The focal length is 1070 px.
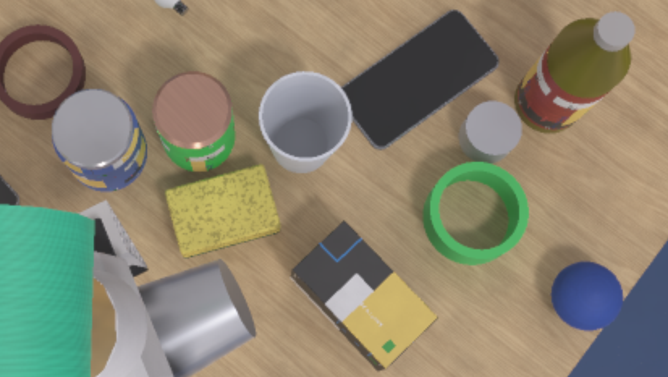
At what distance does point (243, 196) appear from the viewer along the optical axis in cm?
103.7

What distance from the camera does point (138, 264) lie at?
0.67 meters

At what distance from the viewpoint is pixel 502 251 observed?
1031mm

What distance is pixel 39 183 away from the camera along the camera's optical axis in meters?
1.06

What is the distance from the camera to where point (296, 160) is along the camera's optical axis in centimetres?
97.5

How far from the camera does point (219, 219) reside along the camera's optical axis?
3.382 ft

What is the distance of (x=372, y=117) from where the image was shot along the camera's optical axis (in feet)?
3.58

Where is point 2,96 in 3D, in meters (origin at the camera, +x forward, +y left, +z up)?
(1.053, 0.333, 0.092)

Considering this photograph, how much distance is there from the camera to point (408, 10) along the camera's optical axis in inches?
44.23

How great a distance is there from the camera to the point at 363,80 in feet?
3.60

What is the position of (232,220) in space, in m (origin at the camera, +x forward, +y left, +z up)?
(1.031, 0.098, -0.031)
